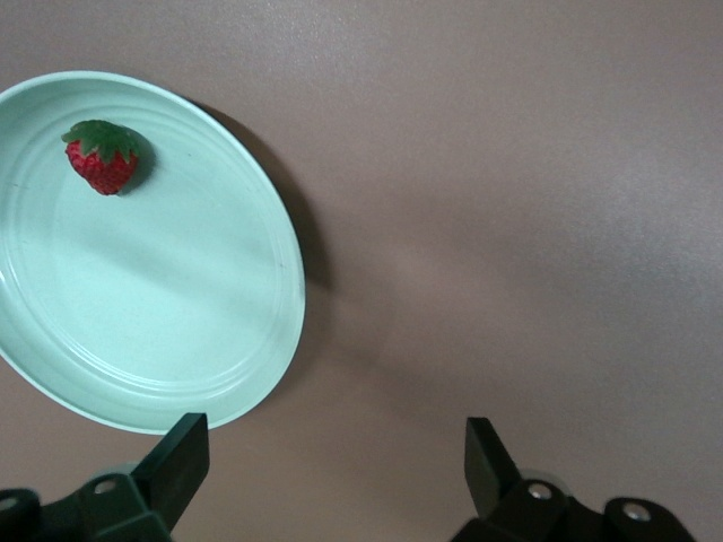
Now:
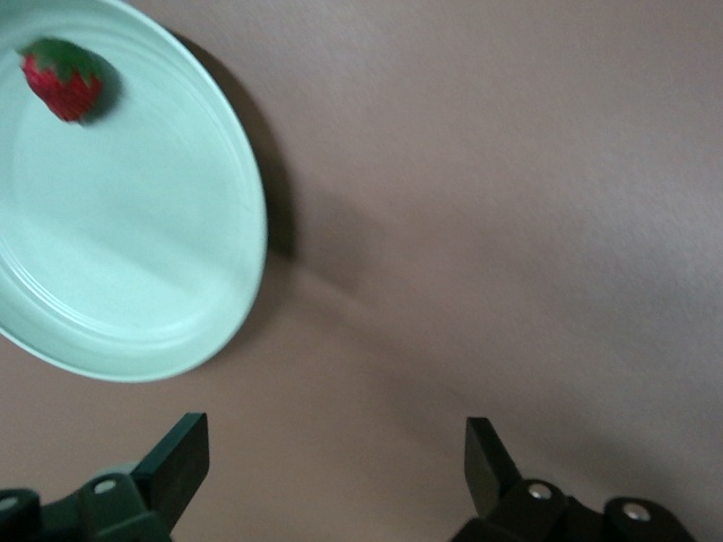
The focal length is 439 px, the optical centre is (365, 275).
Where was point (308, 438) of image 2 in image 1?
[349, 473]
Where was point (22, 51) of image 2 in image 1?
[65, 136]
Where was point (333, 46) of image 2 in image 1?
[359, 111]
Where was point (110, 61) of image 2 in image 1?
[145, 136]
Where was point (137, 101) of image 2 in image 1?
[172, 170]
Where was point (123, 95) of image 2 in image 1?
[159, 166]
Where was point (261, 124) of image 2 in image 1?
[292, 185]
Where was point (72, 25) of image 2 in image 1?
[110, 106]
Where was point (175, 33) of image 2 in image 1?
[206, 106]
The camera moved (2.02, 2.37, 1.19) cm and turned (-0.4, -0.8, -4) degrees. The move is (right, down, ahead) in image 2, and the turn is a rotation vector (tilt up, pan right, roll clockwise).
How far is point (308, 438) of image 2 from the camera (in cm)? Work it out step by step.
Match in image 1: (349, 473)
Lens distortion: small
Without the rotation = (349, 473) rotated by (0.4, 0.8, 4) degrees = (342, 468)
Parallax in x = 342 - 308 = 34 px
Pixels from centre = 342 - 365 = -23 px
Depth = (focal length × move right - pixels from centre × move ahead) / parallax = (439 × 2.02 - (-23) × 1.19) / 34 = (886.78 - (-27.37)) / 34 = 914.15 / 34 = 26.9 cm
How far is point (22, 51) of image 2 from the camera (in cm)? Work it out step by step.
Match in image 1: (65, 136)
Lens distortion: small
Without the rotation = (65, 136) rotated by (0.4, 0.8, 4) degrees = (84, 114)
Parallax in y = 114 - 51 = 63 px
Pixels from centre = 114 - 275 = -161 px
Depth = (focal length × move down - pixels from centre × move ahead) / parallax = (439 × 2.37 - (-161) × 1.19) / 63 = (1040.43 - (-191.59)) / 63 = 1232.02 / 63 = 19.6 cm
